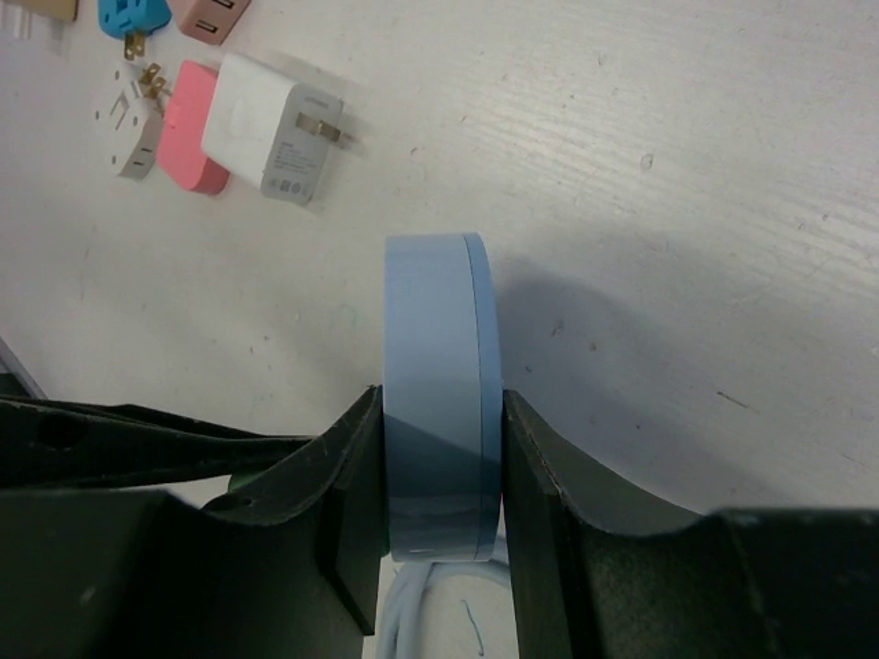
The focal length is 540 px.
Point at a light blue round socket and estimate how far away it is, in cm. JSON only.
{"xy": [444, 397], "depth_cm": 12.3}
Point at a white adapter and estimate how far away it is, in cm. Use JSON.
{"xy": [269, 131], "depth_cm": 24.1}
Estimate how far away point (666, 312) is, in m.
0.18
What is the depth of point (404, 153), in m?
0.24
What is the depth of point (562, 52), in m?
0.20
